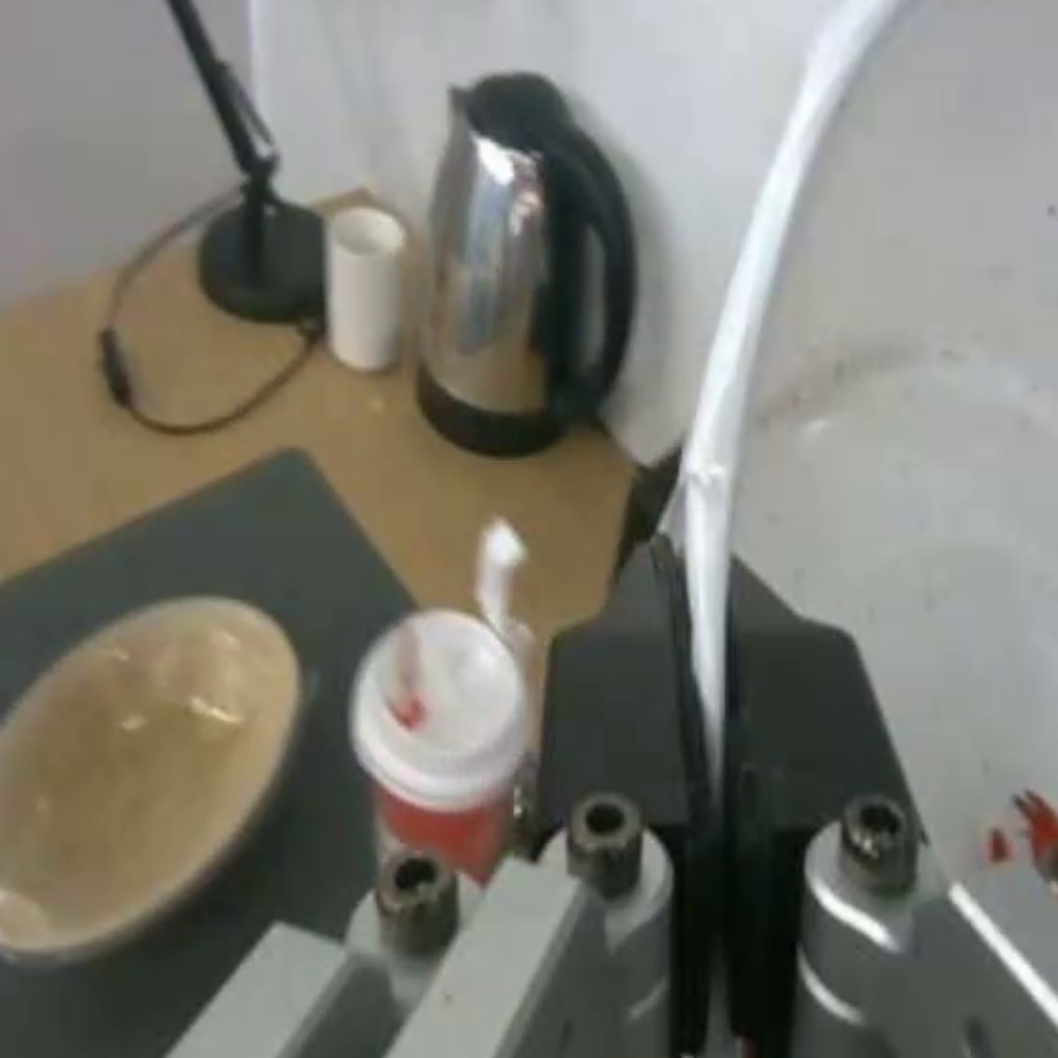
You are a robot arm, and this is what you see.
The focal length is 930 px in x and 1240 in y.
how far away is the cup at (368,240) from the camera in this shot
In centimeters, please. That's 83.6 centimeters.
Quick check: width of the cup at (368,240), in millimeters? 67 millimeters or so.
